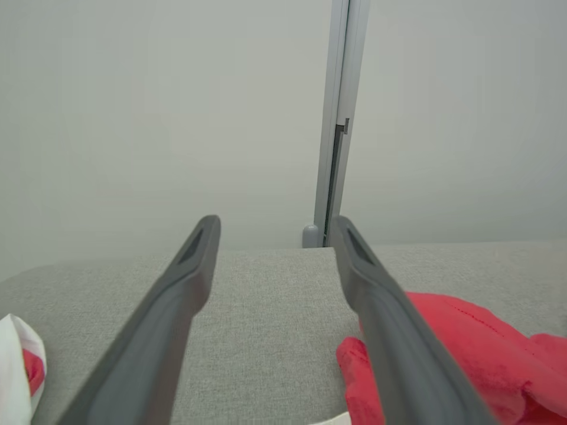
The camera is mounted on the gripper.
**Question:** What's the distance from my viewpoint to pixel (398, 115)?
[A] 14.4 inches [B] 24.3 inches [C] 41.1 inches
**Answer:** B

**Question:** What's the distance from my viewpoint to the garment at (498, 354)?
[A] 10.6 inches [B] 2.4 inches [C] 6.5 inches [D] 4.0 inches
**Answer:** C

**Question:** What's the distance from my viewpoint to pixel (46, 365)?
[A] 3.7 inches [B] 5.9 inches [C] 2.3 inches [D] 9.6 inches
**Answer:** D

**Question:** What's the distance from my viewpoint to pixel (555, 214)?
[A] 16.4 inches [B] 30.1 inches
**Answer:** B

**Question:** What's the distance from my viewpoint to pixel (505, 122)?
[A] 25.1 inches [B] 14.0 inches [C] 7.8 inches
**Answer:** A

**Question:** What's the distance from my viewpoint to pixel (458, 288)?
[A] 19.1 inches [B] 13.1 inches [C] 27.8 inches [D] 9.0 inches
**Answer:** B

